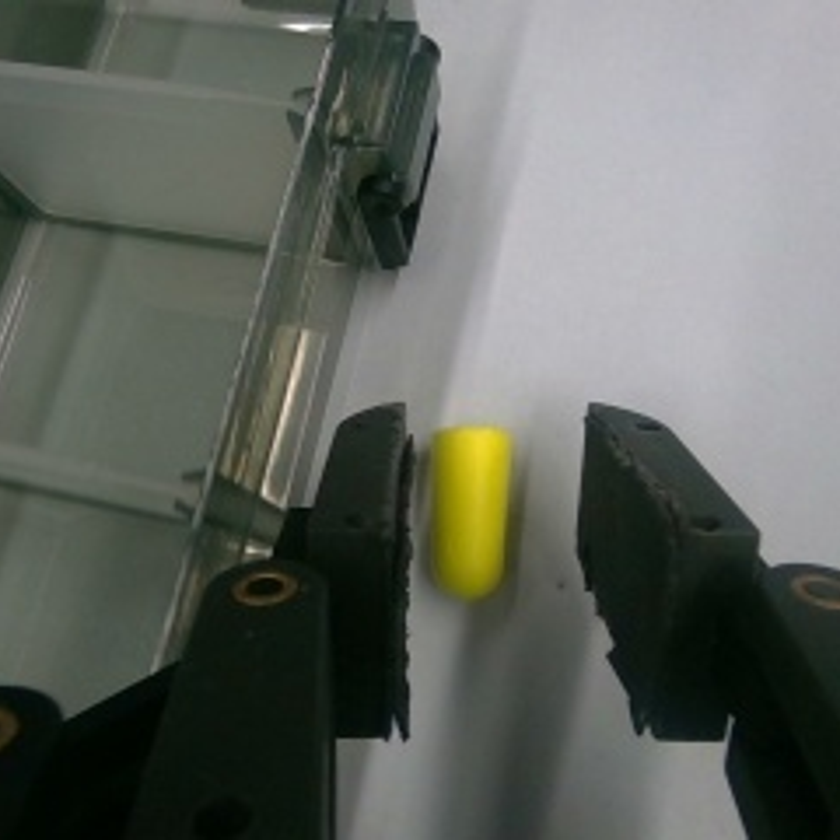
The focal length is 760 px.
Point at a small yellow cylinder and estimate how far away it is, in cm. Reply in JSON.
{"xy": [470, 446], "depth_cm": 11.1}
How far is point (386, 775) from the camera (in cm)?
11.3
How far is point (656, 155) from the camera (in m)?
0.134
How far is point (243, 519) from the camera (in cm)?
8.6
